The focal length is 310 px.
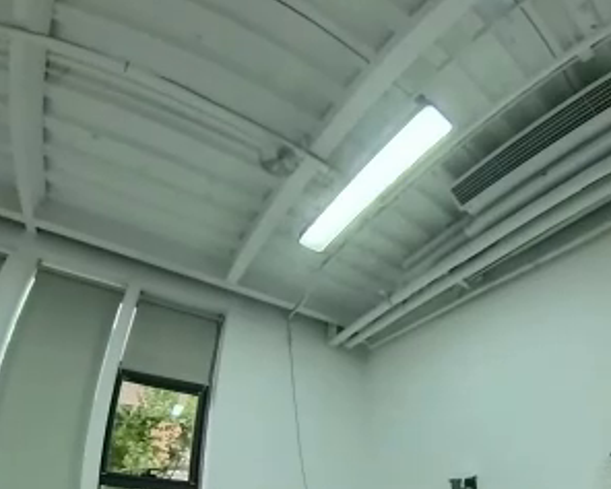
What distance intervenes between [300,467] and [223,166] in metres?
2.70

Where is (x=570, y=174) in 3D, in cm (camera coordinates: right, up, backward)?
(169.3, 60.8, -169.2)

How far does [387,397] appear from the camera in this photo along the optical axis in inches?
116.29

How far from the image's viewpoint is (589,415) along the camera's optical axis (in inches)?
48.42

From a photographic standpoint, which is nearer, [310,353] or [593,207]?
[593,207]

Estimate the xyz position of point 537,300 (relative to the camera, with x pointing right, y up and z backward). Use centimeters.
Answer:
(179.8, -33.2, -199.7)

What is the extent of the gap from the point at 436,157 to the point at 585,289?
56.72 inches

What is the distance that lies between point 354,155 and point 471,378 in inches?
78.74

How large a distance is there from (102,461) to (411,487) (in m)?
2.74

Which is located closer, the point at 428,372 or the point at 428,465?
the point at 428,465

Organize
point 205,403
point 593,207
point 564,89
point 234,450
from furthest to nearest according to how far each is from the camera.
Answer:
point 205,403 → point 234,450 → point 593,207 → point 564,89

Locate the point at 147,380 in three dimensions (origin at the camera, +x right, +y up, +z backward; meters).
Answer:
(-1.490, -1.124, -2.620)

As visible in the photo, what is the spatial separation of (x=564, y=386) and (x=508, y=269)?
112.0 centimetres

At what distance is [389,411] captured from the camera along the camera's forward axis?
2822 millimetres

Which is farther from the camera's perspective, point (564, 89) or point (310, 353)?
point (310, 353)

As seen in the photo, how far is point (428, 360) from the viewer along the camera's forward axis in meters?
2.70

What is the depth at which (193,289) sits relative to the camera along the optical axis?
3.20 meters

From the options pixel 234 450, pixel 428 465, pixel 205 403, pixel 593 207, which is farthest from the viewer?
pixel 205 403

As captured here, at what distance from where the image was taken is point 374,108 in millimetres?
1985

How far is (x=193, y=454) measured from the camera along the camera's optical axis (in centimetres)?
240.8

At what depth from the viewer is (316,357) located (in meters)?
3.32

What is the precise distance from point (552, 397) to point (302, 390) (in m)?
2.37

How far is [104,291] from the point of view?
2.90m
